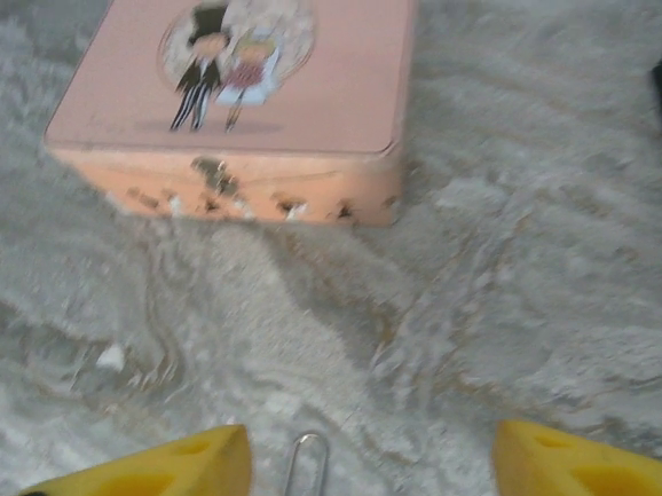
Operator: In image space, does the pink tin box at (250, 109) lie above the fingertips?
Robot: yes
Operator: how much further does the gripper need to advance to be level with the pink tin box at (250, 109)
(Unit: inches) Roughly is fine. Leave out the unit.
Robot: 10
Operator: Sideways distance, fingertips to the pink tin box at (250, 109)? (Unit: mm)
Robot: left: 77
